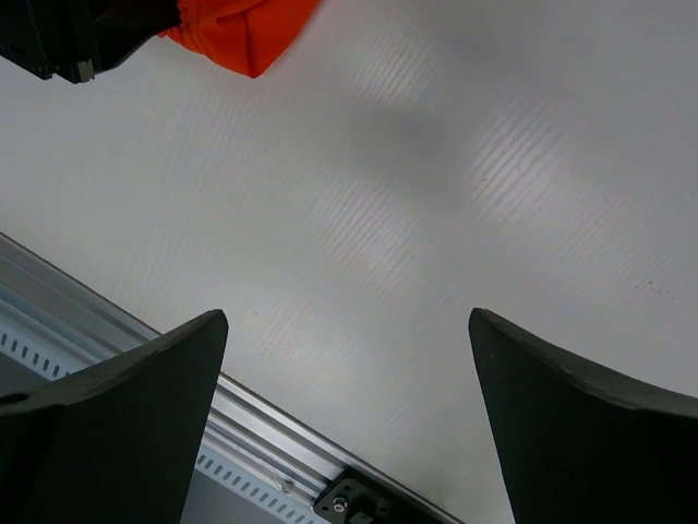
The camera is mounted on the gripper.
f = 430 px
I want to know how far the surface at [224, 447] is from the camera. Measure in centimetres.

The camera is 40.7 centimetres from the surface at [224, 447].

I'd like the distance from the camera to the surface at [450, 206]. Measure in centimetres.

Its depth is about 27.4 centimetres.

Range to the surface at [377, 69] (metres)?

0.248 metres, roughly.

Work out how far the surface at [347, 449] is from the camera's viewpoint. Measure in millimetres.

Depth: 385 millimetres.

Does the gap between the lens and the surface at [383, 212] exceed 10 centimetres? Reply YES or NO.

YES

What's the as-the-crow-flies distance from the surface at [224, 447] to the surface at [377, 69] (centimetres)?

approx 35.7 centimetres

